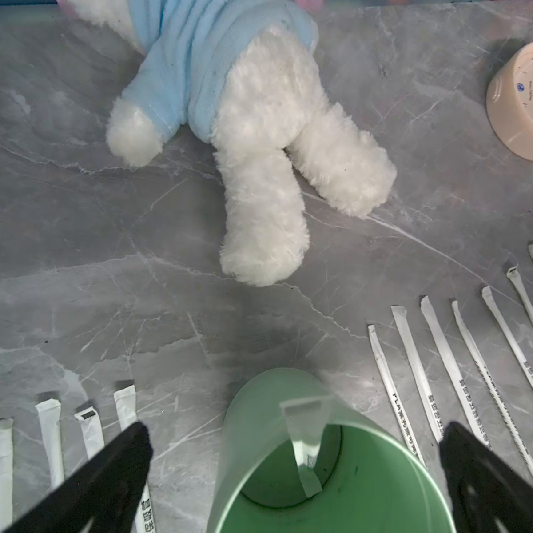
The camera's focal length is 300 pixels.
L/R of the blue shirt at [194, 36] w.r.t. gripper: Left.
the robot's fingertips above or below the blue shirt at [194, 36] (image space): Below.
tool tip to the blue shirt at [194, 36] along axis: 7 in.
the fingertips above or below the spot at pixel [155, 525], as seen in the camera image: Above.
